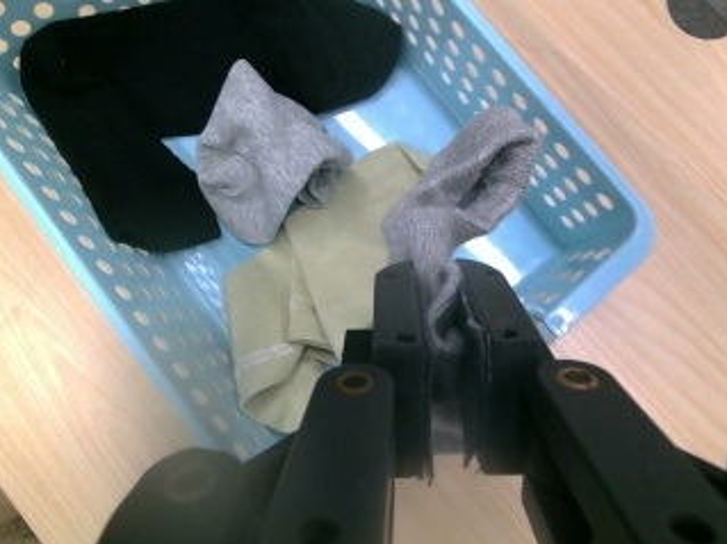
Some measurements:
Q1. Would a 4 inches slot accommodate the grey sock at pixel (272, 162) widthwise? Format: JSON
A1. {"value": true}

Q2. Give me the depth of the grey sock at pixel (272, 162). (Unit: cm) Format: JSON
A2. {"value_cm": 25.3}

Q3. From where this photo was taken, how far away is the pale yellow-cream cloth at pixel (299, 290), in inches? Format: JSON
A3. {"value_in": 11.0}

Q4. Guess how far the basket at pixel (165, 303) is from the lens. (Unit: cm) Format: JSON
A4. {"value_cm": 25.4}

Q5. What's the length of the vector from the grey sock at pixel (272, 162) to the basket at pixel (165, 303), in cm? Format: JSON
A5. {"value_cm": 9.1}

